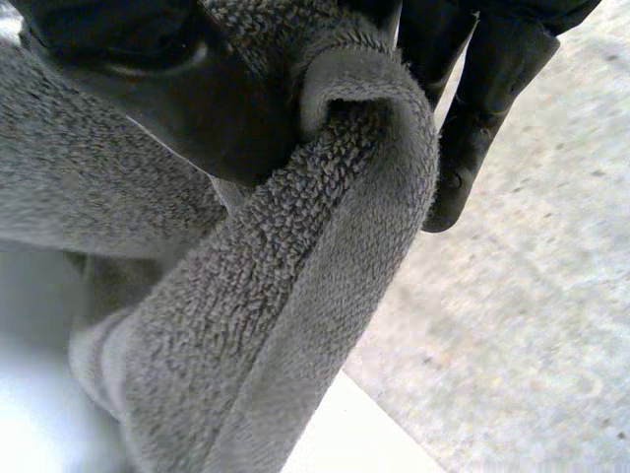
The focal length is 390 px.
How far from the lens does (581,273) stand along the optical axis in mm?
502

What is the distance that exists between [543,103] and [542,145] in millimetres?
54

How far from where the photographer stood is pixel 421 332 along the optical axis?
0.568m

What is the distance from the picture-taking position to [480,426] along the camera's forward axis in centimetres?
54.8

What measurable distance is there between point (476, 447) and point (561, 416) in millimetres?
122

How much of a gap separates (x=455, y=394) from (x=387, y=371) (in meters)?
0.100

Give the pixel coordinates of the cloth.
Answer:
(296, 267)

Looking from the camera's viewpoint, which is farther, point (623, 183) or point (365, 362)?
point (365, 362)

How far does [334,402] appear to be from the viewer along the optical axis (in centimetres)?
53.8

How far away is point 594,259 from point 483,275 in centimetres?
13.4

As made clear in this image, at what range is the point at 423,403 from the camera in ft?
1.873

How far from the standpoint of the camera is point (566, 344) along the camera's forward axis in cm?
51.1

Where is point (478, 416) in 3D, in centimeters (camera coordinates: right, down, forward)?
(23.8, 26.1, 54.8)

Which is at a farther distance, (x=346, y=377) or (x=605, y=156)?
(x=346, y=377)

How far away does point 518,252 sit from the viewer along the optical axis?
0.524m

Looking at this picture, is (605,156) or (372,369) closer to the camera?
(605,156)

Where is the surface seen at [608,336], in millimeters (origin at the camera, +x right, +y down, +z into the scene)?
(384, 133, 495)

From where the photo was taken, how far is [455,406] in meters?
0.557
